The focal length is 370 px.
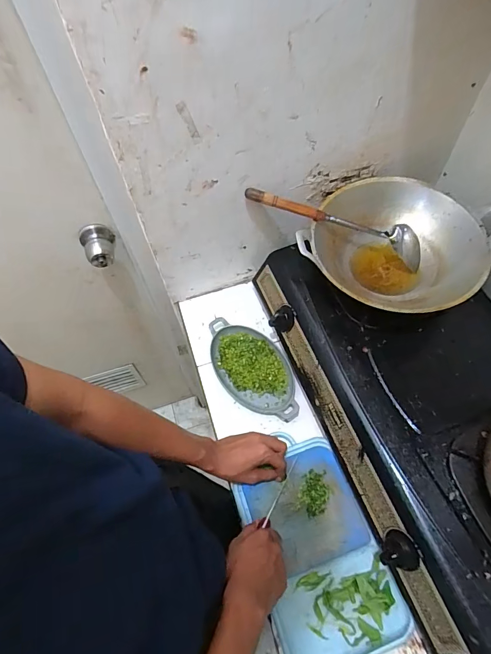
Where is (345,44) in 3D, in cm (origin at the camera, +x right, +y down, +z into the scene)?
(13.6, -38.4, 49.7)

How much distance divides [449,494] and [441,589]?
0.119m

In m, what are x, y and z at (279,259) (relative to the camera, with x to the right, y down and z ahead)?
(0.070, -0.139, 0.761)

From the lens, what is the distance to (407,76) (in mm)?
572

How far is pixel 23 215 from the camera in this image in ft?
2.128

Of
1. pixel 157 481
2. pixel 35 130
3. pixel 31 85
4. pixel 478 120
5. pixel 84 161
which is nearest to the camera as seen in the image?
pixel 157 481

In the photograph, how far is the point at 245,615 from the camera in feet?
1.359

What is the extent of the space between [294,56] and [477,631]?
77.0cm

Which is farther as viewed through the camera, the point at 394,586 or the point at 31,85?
the point at 394,586

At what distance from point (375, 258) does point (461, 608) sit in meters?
0.552

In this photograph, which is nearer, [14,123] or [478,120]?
[14,123]

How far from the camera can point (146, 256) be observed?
0.802 m

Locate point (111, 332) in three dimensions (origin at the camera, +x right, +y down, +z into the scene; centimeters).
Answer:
(-37.4, 1.5, 102.3)

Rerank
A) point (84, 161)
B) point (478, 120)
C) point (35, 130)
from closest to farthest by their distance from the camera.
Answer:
point (35, 130), point (84, 161), point (478, 120)

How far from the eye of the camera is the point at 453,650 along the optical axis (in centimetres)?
47.1

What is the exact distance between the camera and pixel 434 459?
54.4 cm

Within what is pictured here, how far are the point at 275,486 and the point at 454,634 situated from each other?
294 millimetres

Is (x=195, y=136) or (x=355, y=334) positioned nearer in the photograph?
(x=195, y=136)

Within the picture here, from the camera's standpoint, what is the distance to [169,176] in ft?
1.883

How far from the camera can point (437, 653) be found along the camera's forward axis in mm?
489

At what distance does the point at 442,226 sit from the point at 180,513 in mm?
651

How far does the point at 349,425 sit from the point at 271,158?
46.2cm

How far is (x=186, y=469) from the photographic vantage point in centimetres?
63.4
